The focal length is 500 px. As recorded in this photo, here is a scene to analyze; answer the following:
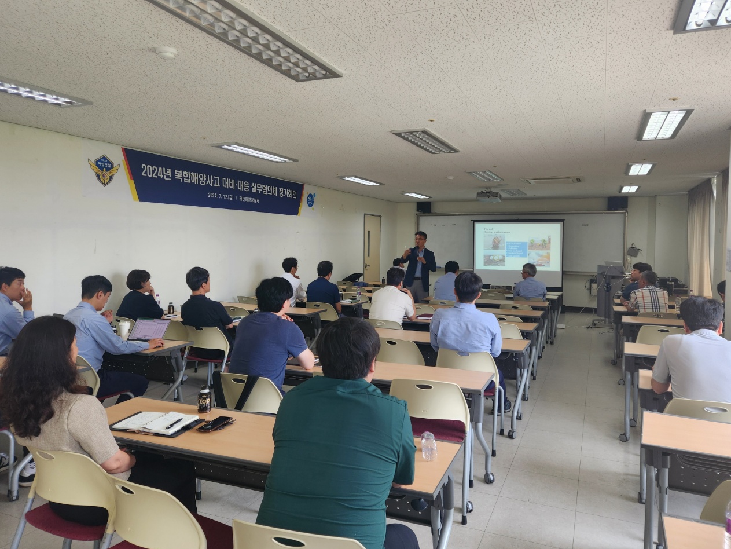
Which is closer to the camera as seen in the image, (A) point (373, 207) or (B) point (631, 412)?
(B) point (631, 412)

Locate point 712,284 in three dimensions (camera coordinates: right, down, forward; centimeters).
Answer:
(560, 15, 804)

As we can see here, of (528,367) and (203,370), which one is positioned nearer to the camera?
(528,367)

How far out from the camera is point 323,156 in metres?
6.58

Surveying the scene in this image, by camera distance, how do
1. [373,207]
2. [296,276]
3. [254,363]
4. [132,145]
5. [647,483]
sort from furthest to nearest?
1. [373,207]
2. [296,276]
3. [132,145]
4. [254,363]
5. [647,483]

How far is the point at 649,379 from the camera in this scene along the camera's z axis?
3.25 meters

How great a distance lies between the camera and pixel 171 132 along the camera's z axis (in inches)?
206

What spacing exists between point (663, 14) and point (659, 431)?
1.96 metres

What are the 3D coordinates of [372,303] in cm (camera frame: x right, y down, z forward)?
(7, 31, 529)

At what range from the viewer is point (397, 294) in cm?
522

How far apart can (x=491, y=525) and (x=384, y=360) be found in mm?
1631

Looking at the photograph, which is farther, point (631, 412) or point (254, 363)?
point (631, 412)

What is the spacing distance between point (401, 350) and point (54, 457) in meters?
2.63

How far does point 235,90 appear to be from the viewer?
12.2ft

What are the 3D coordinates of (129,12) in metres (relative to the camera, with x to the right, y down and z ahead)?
(-1.16, -1.28, 2.44)

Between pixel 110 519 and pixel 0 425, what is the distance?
1830 millimetres

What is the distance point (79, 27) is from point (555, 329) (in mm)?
7995

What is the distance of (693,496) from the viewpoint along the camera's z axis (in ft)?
10.6

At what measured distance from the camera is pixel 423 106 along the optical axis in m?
4.13

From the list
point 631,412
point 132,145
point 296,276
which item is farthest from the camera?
point 296,276

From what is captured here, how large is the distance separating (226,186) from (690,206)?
970 cm

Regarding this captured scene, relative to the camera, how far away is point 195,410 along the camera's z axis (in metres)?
2.52

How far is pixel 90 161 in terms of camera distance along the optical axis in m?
5.58
